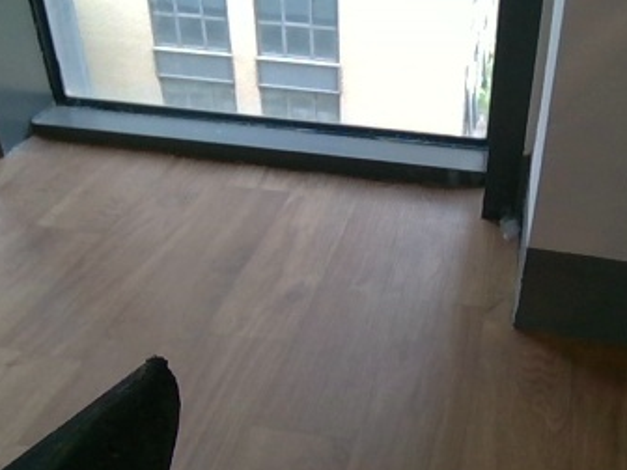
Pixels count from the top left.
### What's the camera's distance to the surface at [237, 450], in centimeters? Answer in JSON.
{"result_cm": 75.1}

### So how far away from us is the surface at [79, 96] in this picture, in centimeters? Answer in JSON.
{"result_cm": 150.6}

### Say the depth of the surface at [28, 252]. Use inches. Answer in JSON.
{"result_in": 41.5}

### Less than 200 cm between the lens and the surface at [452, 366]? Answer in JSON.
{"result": true}

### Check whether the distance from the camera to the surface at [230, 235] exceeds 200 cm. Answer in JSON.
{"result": false}

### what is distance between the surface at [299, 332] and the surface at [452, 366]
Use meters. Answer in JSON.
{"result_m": 0.184}

